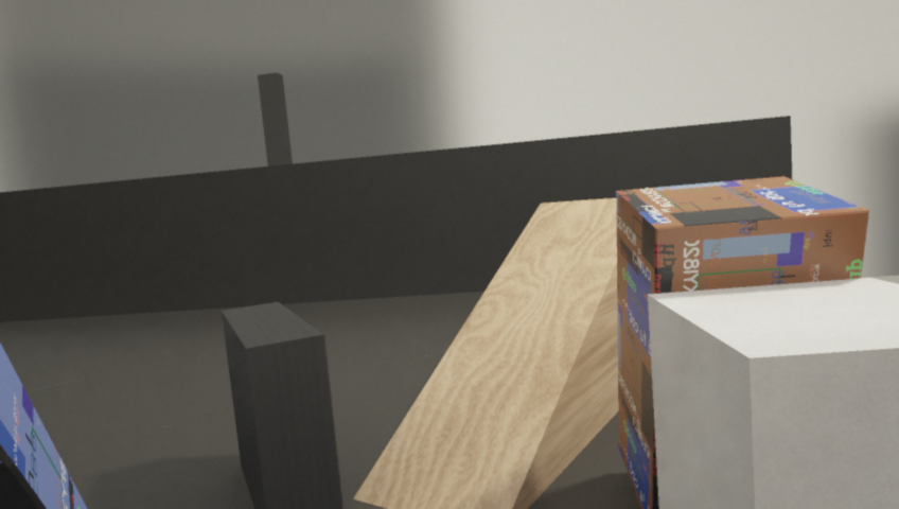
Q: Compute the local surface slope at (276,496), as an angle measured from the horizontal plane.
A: 90 degrees
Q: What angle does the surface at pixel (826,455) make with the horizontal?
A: 90 degrees
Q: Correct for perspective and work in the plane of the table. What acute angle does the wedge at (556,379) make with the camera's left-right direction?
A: 57 degrees
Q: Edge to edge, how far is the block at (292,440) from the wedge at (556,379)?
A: 0.010 m
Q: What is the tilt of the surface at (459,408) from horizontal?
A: 29 degrees
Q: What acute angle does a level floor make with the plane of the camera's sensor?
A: 84 degrees
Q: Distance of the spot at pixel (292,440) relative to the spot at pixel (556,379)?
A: 0.107 m
